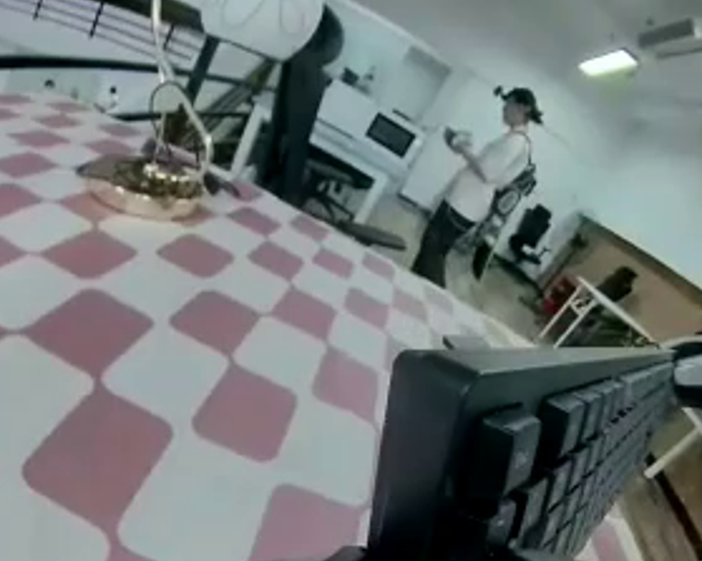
lens-to-point (262, 371) distance:
330 mm
lens-to-point (668, 461) distance:
2046 mm
lens-to-point (117, 194) distance:
446 mm
lens-to-point (449, 33) distance:
5066 mm
lens-to-point (262, 222) distance:
615 mm
lens-to-point (552, 315) distance:
4137 mm
